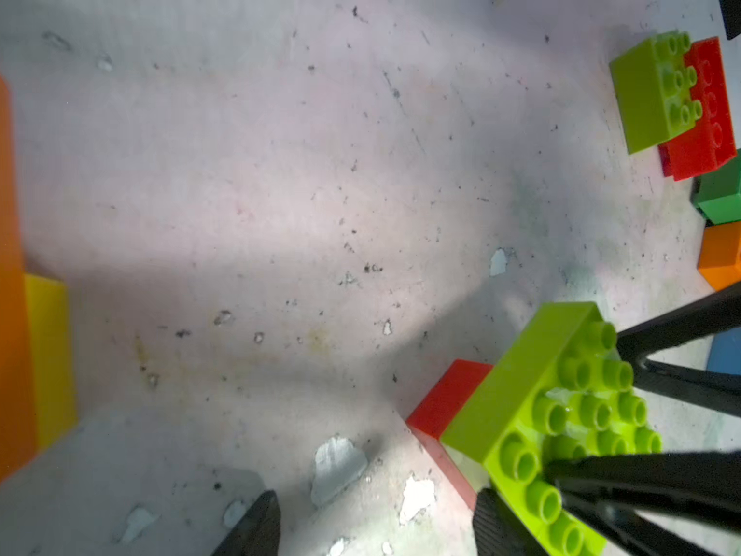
**Question:** With the orange brick near (733, 254) as the goal, is the required motion of the green-orange block near (553, 405) to the left or to the right in the image?
**Answer:** right

**Question:** Considering only the vertical axis of the image, is the green brick near (653, 79) down or up from the green-orange block near (553, 405)?
**Answer:** up

**Question:** Does sliding the green brick near (653, 79) across to the green-orange block near (553, 405) bring it closer to the camera or take it farther from the camera?
**Answer:** closer

**Question:** Which way in the image, up or down, should the robot move the orange brick near (733, 254) to put it at the green-orange block near (553, 405)?
**Answer:** down

**Question:** If the robot picked up the orange brick near (733, 254) and set it down at the green-orange block near (553, 405), would the object move farther from the camera or closer to the camera?
**Answer:** closer

**Question:** if the gripper shifts left, is it moving away from the green brick near (653, 79)?
**Answer:** yep

